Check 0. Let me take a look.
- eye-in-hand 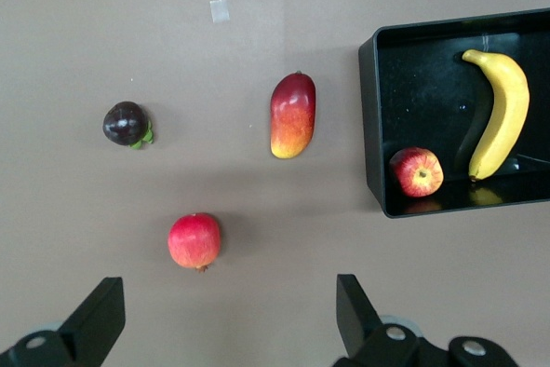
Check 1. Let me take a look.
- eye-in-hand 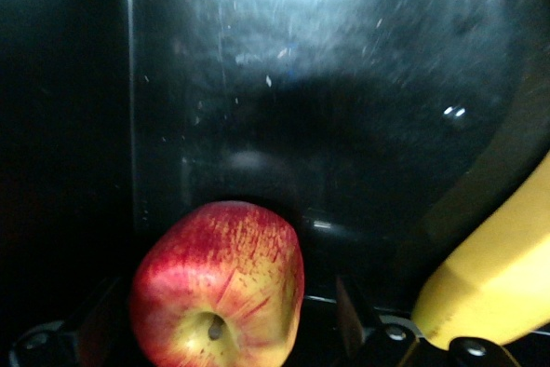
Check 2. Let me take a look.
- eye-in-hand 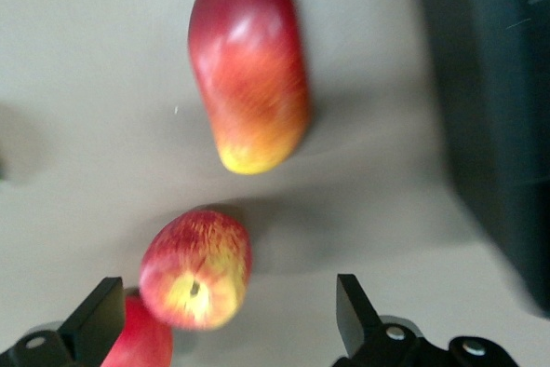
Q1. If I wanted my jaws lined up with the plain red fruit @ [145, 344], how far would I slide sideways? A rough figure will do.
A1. 7 cm left

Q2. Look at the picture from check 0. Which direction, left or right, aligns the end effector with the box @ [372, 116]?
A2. right

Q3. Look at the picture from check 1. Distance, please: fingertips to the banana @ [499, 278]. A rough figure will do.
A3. around 11 cm

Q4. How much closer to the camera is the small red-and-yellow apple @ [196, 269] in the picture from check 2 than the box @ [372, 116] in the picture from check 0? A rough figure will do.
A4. 26 cm

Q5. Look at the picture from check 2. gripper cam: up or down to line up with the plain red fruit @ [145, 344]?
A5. down

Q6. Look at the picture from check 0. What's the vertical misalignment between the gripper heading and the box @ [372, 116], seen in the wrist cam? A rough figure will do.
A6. 8 cm up

